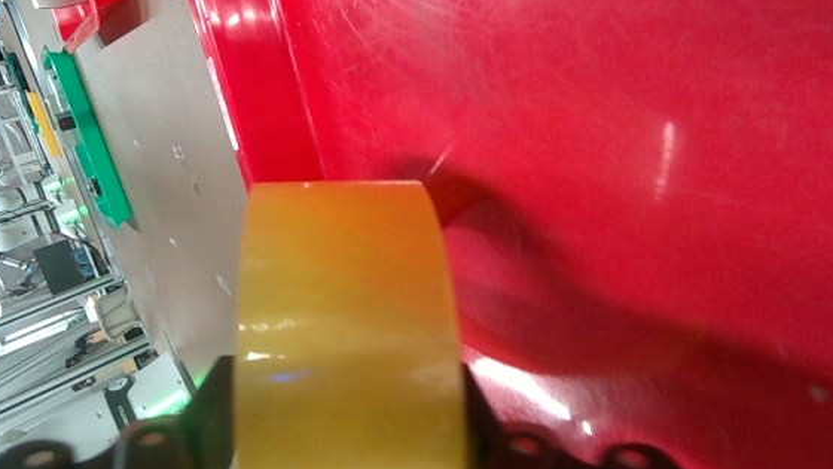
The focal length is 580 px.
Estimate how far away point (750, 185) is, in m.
0.105
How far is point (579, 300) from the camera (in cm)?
15.2
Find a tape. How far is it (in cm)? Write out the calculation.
Pixel: (348, 326)
Endpoints: (235, 357), (458, 357)
Apparent size = 458 - 235 = 223 px
Actual size ≈ 4.6 cm
Distance = focal length × actual size / apparent size = 580 × 4.6 / 223 = 12.0 cm
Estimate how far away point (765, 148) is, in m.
0.101
